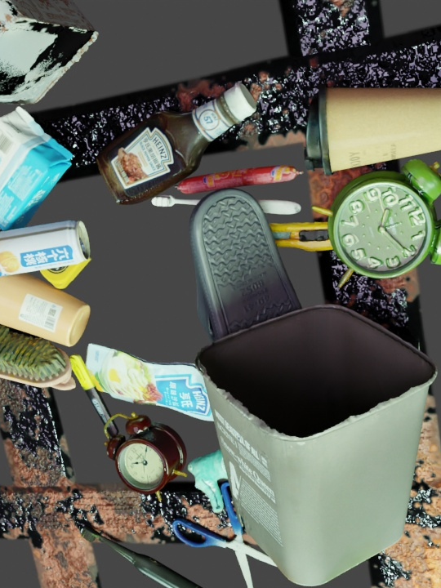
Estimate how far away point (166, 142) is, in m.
0.83
